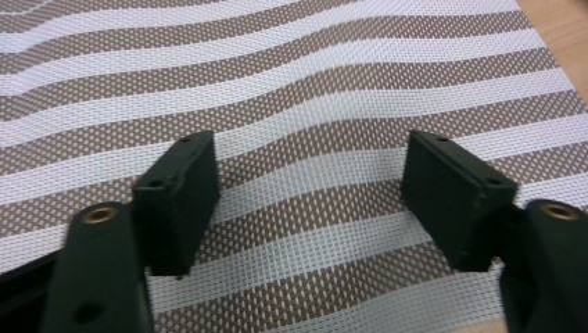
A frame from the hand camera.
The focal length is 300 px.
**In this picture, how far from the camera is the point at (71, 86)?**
Roughly 14.8 centimeters

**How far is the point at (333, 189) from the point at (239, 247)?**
Roughly 4.7 centimeters

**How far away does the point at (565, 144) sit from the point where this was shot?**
Roughly 14.3 centimeters

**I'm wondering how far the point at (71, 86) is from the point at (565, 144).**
Roughly 24.2 centimeters

